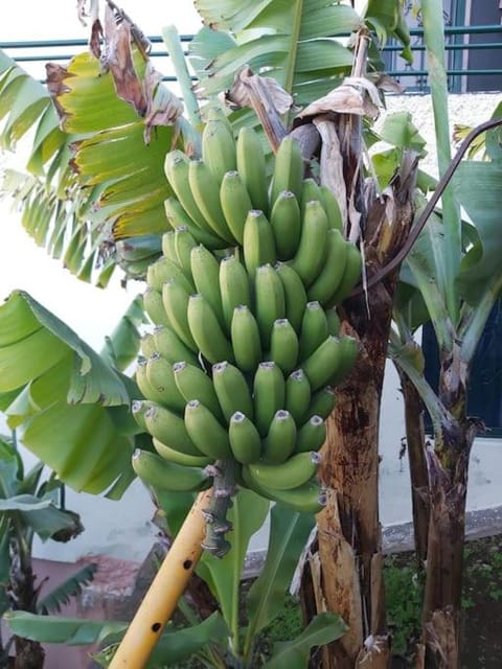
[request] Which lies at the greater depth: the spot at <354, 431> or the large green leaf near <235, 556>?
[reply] The large green leaf near <235, 556>.
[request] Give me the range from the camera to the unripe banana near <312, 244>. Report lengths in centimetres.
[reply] 146 cm.
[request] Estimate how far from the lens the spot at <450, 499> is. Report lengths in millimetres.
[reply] 2035 mm.
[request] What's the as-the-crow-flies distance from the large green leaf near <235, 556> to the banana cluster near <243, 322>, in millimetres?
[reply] 894 mm.
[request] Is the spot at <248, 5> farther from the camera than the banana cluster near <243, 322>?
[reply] Yes.
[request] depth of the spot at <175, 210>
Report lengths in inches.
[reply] 62 in.
